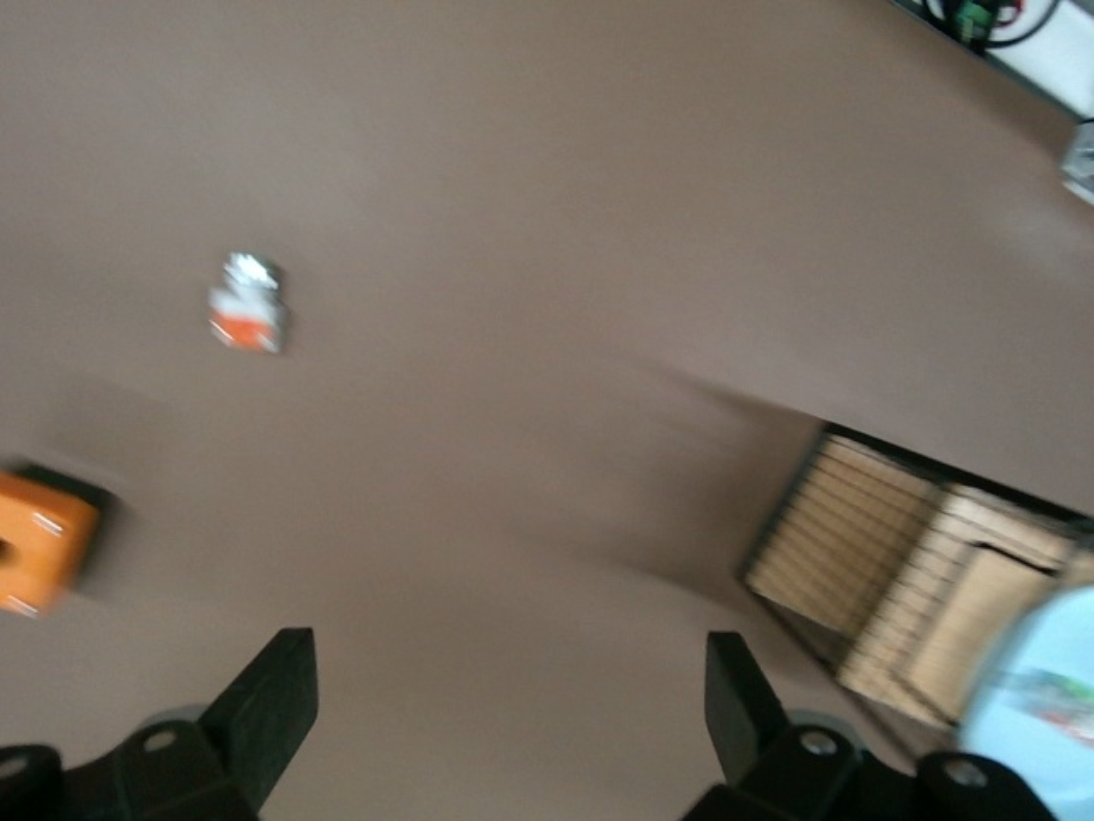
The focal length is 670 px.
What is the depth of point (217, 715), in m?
0.116
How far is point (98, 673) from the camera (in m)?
0.537
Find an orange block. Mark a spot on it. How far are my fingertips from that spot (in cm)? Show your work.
Where the fingertips would meet: at (510, 668), depth ≈ 16.4 cm
Orange block: at (38, 541), depth ≈ 45.5 cm
Ahead = object depth - fingertip depth = 45.5 - 16.4 = 29.1 cm
Right of the fingertips ≈ -34.6 cm
Down from the fingertips ≈ 2.3 cm
Straight-line distance = √(ahead² + right² + down²) = √(29.1² + (-34.6)² + 2.3²) = 45.3 cm
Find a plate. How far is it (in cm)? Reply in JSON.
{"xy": [1046, 637], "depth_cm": 43.6}
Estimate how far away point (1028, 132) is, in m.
0.541
